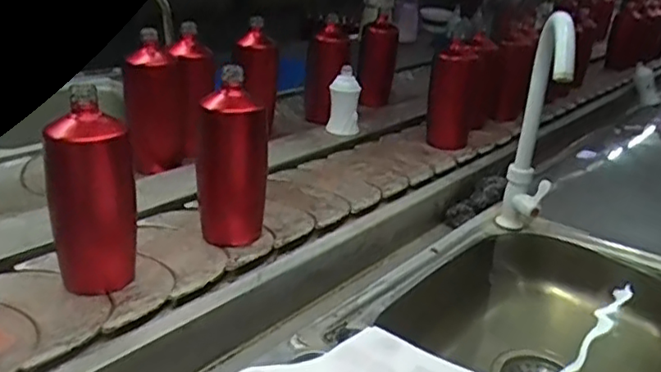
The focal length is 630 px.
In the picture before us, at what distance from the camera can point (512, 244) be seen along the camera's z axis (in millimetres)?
934

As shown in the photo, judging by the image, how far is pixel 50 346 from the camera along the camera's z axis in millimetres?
563

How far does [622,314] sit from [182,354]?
1.689 feet

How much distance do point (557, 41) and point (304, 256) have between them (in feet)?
1.30

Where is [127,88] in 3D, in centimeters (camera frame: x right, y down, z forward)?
(-31.5, -15.2, 98.0)

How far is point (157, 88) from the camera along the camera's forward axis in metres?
0.98

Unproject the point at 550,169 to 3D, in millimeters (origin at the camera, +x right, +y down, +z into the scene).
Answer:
(573, -44, 1644)

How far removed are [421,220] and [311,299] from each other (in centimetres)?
26.6

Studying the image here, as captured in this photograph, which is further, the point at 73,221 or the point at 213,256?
the point at 213,256

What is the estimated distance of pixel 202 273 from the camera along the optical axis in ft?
2.30

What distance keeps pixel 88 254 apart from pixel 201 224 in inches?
6.80

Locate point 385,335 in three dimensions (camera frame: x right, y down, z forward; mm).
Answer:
(52, 144, 607)

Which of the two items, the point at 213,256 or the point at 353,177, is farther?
the point at 353,177

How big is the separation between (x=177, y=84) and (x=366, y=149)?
14.72 inches

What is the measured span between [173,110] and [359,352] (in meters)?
0.56

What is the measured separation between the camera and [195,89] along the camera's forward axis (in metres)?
0.98

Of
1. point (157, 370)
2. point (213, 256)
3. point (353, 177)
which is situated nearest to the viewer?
point (157, 370)

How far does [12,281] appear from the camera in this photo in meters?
0.67

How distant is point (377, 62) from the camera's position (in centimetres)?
155.7

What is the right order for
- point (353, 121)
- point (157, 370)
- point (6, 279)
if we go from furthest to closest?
point (353, 121)
point (6, 279)
point (157, 370)

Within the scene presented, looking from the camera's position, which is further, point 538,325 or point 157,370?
point 538,325

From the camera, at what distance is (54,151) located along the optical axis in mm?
621

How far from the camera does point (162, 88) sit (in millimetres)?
979
